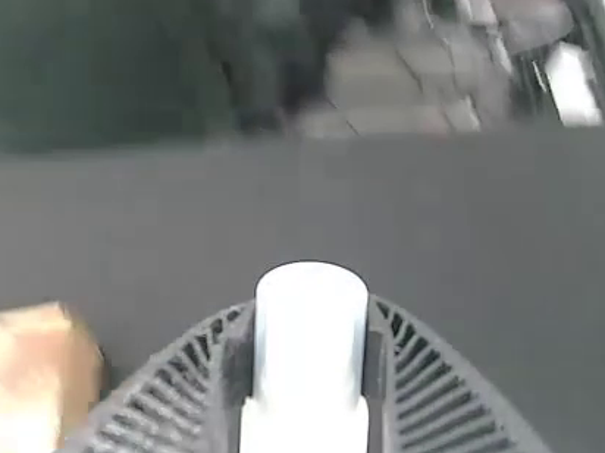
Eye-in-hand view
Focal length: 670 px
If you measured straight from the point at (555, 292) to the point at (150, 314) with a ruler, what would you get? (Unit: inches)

9.5 in.

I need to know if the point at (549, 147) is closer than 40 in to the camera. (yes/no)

Yes.

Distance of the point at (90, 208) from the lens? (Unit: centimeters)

47.5 cm.

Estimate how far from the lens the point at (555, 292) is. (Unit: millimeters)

376 mm.

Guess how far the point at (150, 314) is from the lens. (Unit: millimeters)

418 mm.

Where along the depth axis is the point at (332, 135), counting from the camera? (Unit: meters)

0.474 m.

